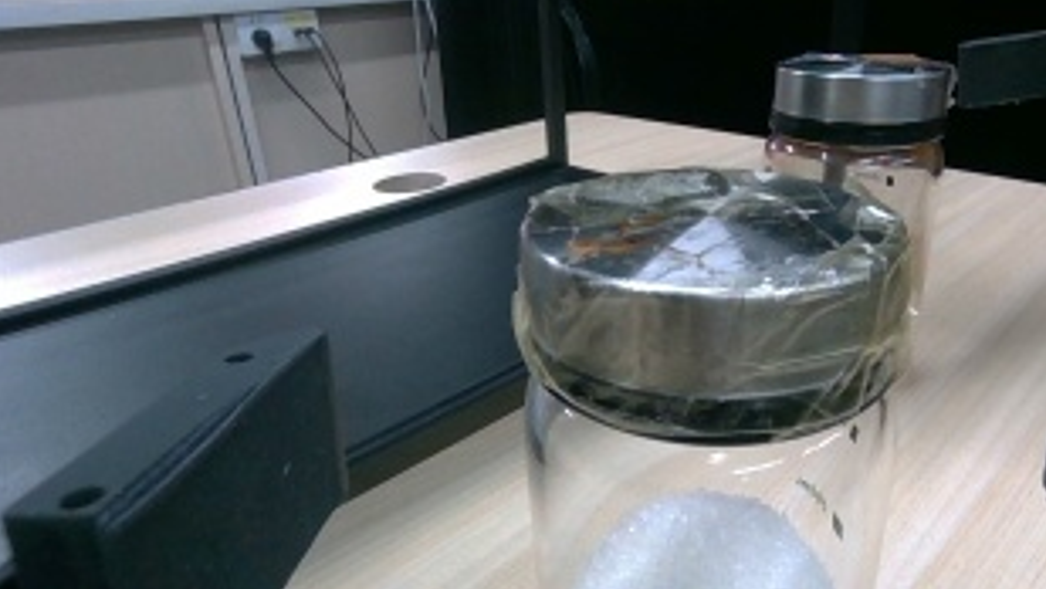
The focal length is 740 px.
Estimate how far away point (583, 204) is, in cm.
12.1
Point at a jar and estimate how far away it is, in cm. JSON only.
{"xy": [709, 302], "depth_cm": 9.0}
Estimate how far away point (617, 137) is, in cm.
60.4
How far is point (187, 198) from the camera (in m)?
1.496
